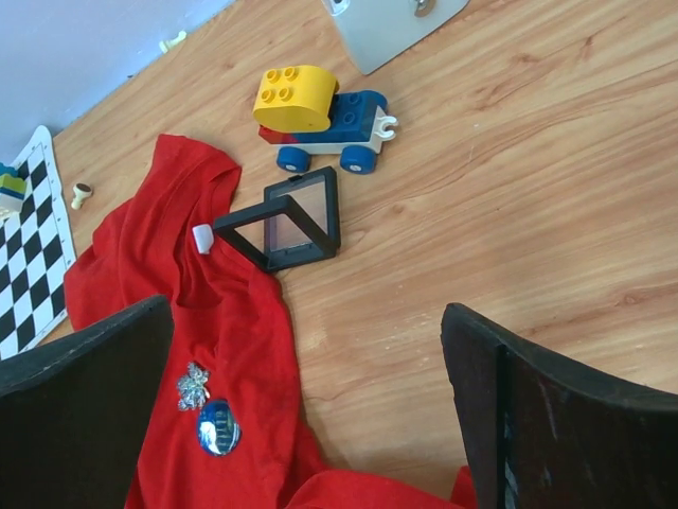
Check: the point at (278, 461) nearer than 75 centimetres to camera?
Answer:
yes
